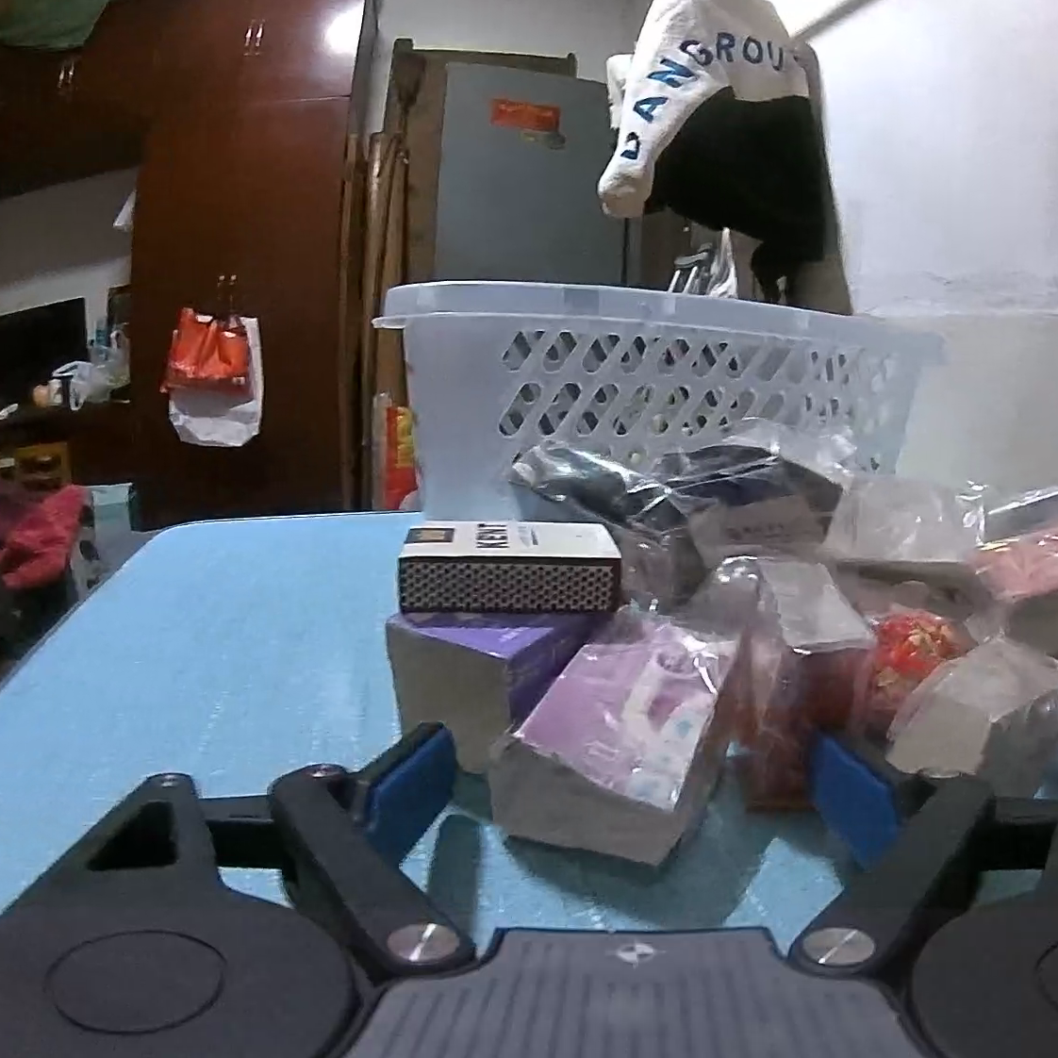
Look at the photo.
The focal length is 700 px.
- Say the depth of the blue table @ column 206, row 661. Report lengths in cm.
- About 22.1 cm
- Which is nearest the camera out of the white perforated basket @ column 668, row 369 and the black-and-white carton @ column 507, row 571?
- The black-and-white carton
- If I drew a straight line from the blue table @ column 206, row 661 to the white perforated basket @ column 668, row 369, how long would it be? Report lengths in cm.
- About 22.1 cm
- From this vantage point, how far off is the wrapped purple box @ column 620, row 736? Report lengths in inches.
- About 5.8 in
